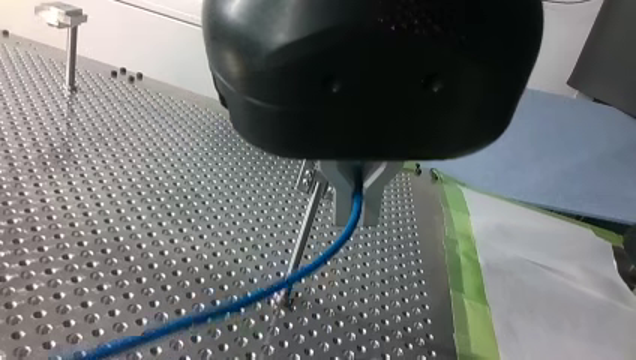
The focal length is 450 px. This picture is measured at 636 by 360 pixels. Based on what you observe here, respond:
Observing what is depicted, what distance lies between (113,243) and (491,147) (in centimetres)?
77.1

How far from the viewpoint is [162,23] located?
1208mm

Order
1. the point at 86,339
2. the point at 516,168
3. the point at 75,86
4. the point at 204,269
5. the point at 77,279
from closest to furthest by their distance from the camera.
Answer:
1. the point at 86,339
2. the point at 77,279
3. the point at 204,269
4. the point at 75,86
5. the point at 516,168

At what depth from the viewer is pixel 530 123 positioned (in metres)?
1.037

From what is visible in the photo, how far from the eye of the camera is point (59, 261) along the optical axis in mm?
348

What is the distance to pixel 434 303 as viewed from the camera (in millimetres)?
441

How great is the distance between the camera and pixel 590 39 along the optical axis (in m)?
1.273

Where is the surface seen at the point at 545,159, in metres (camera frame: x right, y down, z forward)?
(0.448, -0.070, 0.924)

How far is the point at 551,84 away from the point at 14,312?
4.654ft

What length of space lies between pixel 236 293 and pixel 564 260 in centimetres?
50.4

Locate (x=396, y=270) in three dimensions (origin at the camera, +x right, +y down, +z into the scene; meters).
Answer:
(0.077, 0.080, 0.474)

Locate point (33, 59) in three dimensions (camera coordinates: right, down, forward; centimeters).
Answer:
(-45.1, -21.0, 71.0)

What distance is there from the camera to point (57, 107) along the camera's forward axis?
588 mm

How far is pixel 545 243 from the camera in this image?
0.673m

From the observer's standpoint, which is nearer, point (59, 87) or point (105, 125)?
point (105, 125)

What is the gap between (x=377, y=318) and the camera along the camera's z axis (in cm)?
39.6

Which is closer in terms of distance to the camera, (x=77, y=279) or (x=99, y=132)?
(x=77, y=279)

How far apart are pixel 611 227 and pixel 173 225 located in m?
0.757

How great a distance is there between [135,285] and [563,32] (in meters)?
1.347

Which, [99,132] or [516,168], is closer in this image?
[99,132]

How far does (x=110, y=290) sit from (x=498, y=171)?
0.735 metres

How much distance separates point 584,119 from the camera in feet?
3.548

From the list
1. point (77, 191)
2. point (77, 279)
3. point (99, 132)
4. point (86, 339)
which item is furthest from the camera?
point (99, 132)
